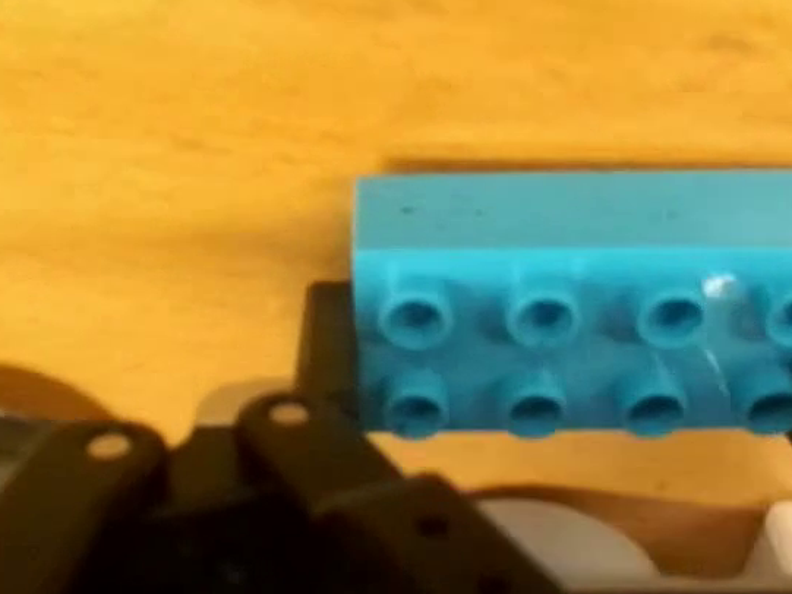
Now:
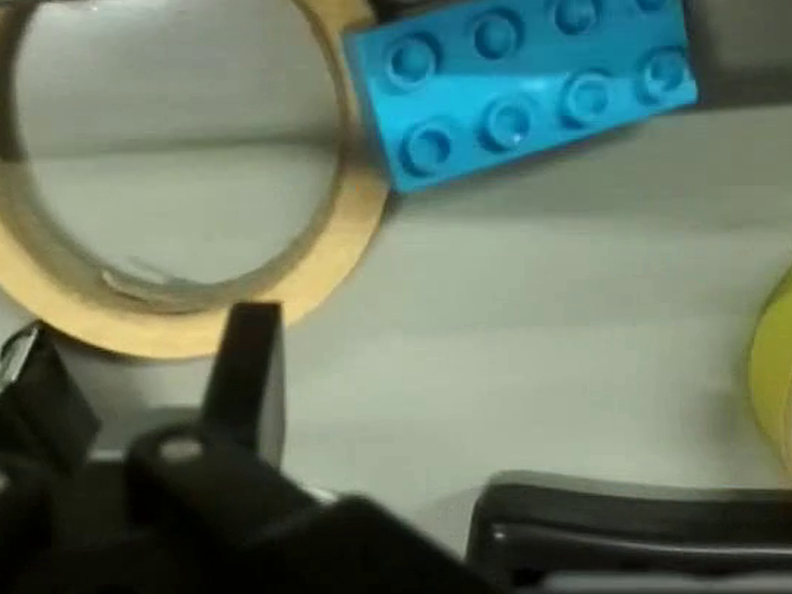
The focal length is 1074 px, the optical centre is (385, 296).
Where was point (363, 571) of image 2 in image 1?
on the gripper
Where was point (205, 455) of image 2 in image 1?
on the gripper
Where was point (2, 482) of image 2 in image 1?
on the gripper
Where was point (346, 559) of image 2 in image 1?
on the gripper
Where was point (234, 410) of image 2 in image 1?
on the gripper
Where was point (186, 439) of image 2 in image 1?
on the gripper
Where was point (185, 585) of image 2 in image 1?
on the gripper
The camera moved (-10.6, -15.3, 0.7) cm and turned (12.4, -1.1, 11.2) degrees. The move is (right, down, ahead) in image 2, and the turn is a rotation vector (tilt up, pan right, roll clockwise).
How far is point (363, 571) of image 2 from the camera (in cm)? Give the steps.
In image 1: it moves with the camera, so can't triangulate
Depth ≈ 8.8 cm
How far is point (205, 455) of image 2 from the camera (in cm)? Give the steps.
In image 1: it moves with the camera, so can't triangulate
Depth ≈ 11.3 cm
